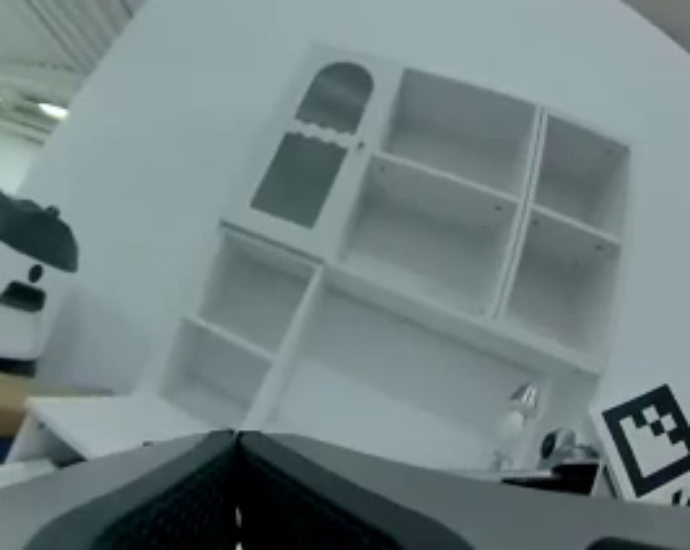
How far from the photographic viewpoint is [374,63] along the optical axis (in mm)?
1064

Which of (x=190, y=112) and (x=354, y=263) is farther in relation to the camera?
(x=190, y=112)

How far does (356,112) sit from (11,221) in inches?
36.87

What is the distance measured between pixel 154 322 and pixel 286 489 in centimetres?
121.2

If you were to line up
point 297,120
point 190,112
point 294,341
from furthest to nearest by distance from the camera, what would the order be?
point 190,112 → point 297,120 → point 294,341

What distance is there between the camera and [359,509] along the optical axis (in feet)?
0.25

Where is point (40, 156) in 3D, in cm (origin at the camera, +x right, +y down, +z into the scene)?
(-132.3, -51.8, 133.0)

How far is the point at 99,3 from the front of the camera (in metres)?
1.93

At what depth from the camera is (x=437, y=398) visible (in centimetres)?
107.7

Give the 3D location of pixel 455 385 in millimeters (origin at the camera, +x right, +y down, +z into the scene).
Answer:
(302, 296, 1082)

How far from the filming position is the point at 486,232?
1147 mm

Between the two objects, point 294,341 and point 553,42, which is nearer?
point 294,341

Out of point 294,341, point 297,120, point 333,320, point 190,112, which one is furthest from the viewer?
point 190,112

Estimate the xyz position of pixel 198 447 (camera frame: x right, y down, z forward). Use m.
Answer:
(-0.036, 0.046, 0.094)

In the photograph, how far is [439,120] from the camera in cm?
120.9

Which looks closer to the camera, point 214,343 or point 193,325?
point 193,325

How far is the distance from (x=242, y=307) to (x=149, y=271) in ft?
1.21

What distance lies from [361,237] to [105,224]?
3.013ft

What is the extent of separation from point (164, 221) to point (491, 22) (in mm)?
1481

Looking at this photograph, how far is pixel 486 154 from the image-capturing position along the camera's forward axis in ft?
4.03

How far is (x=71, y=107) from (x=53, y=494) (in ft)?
6.41

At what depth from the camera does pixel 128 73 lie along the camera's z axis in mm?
1427

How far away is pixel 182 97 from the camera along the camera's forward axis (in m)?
1.36
